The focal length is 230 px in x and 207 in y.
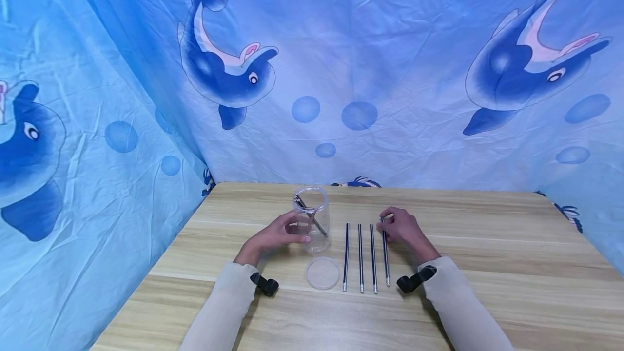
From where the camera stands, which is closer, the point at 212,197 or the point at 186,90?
the point at 186,90

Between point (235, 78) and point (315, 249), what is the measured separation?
48.7cm

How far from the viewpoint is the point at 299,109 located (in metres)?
0.56

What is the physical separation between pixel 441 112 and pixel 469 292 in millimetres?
408

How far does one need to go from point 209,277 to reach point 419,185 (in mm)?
623

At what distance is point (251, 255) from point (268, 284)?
72mm

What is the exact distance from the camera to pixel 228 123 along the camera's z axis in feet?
2.02

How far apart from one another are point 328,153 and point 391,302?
417 mm

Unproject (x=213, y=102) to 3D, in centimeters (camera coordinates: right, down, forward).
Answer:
(-26.4, -20.7, 57.9)

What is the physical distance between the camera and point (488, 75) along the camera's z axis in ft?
1.51

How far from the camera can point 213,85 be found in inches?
21.41

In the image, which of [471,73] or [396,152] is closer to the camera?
[471,73]

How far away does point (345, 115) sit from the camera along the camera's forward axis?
1.865ft

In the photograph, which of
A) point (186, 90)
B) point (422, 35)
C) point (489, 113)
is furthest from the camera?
point (186, 90)

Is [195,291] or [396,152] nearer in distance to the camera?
[195,291]

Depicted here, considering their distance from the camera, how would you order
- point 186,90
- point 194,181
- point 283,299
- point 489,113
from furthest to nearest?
point 194,181, point 186,90, point 489,113, point 283,299

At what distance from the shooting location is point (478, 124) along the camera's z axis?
1.762 ft

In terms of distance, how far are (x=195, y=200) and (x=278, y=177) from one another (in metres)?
0.26

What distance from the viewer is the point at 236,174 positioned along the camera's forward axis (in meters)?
0.77

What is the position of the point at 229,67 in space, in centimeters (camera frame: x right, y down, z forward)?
(-19.8, -27.0, 51.1)

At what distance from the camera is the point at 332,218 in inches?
24.54

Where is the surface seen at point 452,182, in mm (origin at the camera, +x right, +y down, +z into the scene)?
(398, 24, 667)

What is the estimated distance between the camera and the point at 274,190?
2.434 feet
